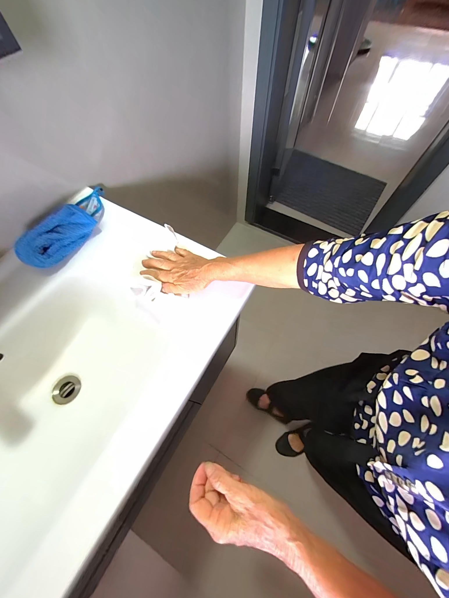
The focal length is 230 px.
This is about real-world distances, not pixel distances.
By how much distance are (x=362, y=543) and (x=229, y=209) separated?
5.668 ft

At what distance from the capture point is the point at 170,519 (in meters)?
0.924

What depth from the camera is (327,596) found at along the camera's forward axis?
0.217m

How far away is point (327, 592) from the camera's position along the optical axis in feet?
0.714

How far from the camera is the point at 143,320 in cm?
61.1

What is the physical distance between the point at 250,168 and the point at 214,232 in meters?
0.507

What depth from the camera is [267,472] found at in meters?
0.966

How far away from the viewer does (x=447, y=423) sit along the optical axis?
0.632 feet

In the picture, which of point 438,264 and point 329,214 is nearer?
point 438,264

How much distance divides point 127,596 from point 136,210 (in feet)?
5.291

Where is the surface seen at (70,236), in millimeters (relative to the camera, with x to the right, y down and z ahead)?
(-324, -132, 485)

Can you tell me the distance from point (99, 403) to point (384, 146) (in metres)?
2.541

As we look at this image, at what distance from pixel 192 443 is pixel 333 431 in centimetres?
75.6

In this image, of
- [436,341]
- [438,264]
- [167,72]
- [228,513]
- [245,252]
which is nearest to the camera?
[438,264]

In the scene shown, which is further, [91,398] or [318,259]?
[91,398]

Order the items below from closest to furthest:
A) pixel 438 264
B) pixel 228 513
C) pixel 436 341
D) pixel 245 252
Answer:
pixel 438 264
pixel 436 341
pixel 228 513
pixel 245 252

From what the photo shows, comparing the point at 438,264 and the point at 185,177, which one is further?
the point at 185,177

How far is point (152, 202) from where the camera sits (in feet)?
4.723

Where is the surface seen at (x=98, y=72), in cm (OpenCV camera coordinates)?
(-49.0, -88.2, 89.7)

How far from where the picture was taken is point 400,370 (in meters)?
0.250

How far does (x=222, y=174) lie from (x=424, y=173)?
3.204 feet

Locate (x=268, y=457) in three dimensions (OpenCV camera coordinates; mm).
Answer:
(191, 686, 996)

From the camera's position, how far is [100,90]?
931 mm
